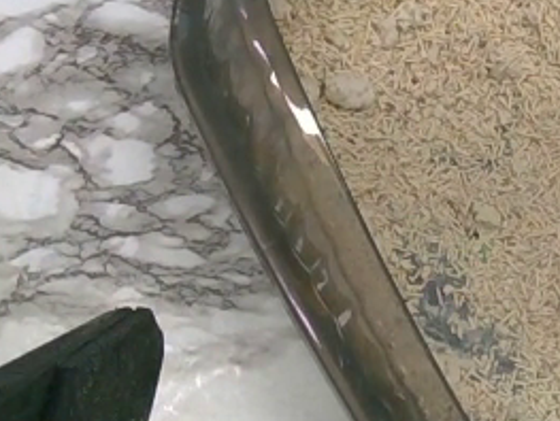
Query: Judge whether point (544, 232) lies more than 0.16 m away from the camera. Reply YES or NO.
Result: YES
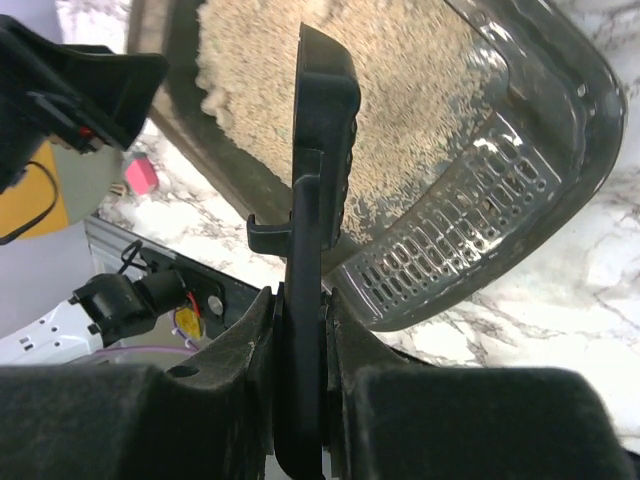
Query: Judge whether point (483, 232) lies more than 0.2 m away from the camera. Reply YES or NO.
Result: YES
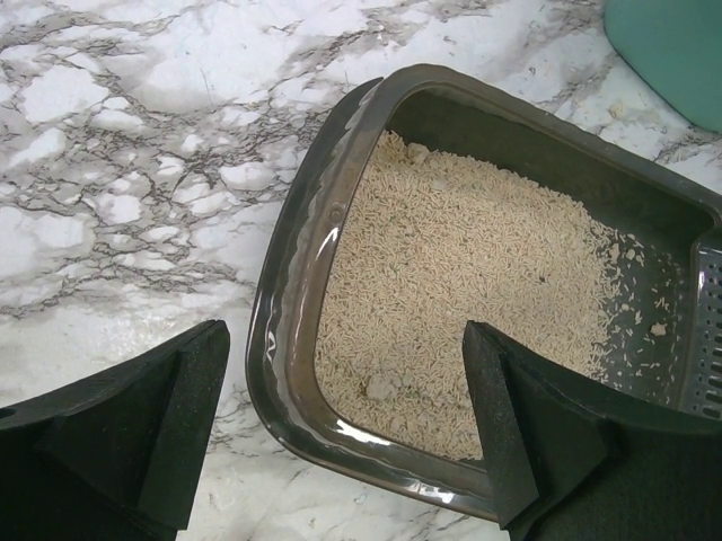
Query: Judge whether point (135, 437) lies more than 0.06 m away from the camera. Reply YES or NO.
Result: YES
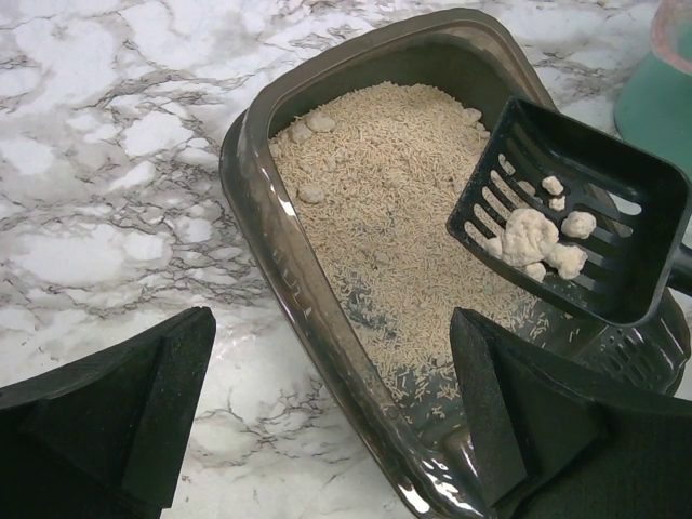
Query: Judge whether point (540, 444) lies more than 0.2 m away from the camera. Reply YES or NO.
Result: NO
